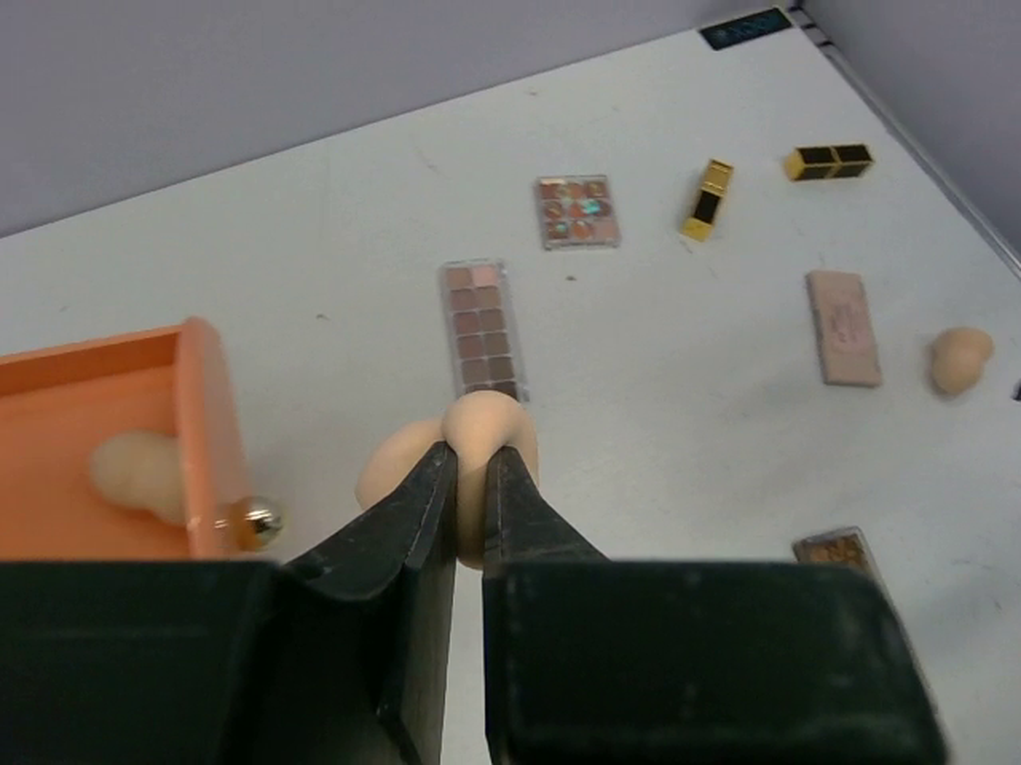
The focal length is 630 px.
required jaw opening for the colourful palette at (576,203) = 6.6 centimeters.
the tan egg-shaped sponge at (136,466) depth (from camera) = 24.7 centimeters.
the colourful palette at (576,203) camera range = 55.3 centimeters.
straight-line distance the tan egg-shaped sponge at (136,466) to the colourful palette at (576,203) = 42.1 centimeters.
